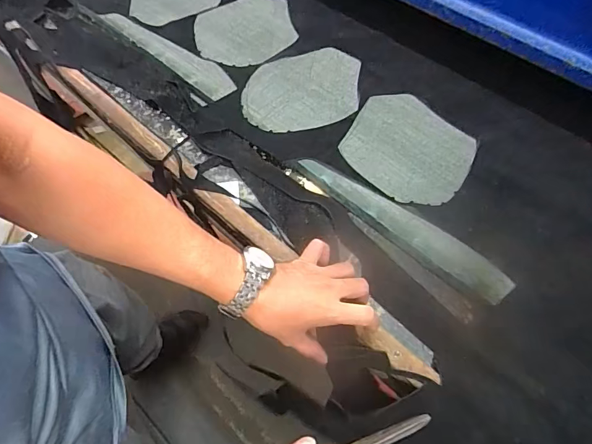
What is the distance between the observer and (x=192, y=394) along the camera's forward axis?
125.9 centimetres

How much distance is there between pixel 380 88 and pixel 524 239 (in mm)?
342

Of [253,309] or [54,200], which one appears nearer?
[54,200]

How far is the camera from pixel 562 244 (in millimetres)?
533

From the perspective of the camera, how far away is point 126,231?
0.34 metres

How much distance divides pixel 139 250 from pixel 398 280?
333 mm

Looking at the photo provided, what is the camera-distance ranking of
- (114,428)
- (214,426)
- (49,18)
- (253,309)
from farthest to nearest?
(214,426) > (49,18) > (114,428) > (253,309)

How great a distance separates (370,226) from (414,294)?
0.11m

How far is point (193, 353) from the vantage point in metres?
1.31

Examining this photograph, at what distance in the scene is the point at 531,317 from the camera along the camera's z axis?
1.609ft

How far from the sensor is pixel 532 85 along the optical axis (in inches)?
31.72

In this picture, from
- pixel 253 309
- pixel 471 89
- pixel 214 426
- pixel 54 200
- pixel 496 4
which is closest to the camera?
pixel 54 200

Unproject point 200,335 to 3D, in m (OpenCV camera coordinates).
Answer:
(-0.316, 0.375, 1.334)

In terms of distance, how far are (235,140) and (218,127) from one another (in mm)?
36

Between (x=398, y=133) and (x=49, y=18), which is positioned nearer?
(x=398, y=133)

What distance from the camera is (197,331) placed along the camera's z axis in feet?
4.39

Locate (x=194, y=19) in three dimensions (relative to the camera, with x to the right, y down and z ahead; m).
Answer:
(-0.197, -0.393, 0.784)

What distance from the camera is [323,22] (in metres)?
0.79

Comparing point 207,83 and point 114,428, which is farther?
point 207,83

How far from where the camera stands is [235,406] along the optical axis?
124.1 centimetres

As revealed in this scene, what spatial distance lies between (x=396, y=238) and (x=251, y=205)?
20.8 centimetres

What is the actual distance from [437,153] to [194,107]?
398 mm

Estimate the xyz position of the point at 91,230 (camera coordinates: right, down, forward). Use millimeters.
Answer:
(-166, 7, 329)
